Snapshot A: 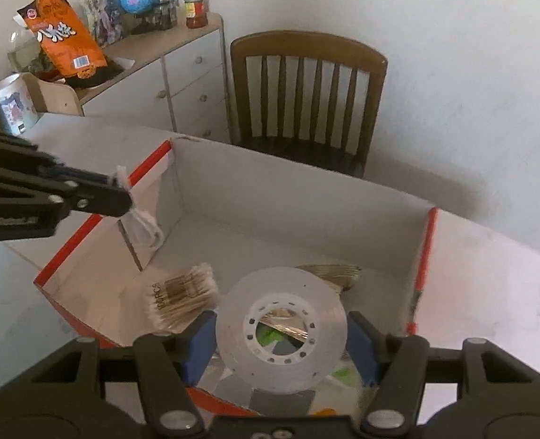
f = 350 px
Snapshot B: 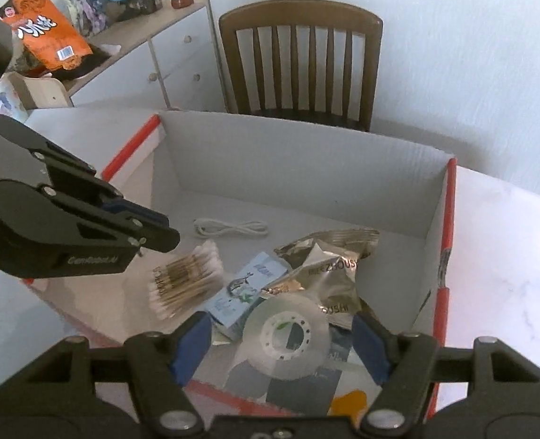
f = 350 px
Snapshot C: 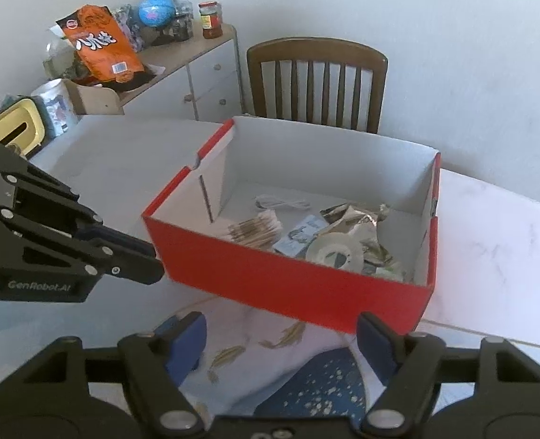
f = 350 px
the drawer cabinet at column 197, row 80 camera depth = 1.040 metres
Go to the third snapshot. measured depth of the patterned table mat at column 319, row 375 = 0.316 metres
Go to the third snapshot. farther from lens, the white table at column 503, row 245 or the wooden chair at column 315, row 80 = The wooden chair
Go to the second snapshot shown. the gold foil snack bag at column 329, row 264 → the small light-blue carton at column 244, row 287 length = 0.070 metres
